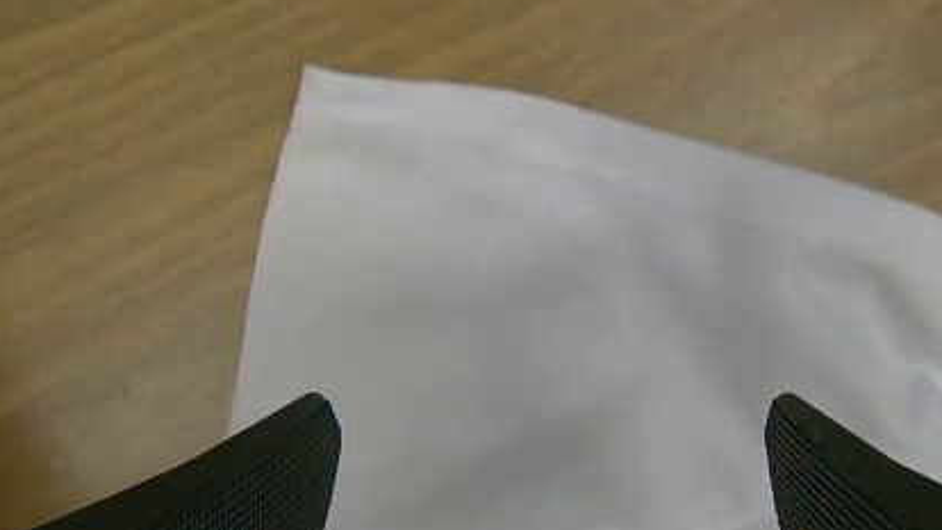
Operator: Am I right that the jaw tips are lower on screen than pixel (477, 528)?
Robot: nope
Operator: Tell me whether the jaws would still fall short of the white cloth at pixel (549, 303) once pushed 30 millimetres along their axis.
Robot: yep
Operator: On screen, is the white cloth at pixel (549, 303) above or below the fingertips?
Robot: above
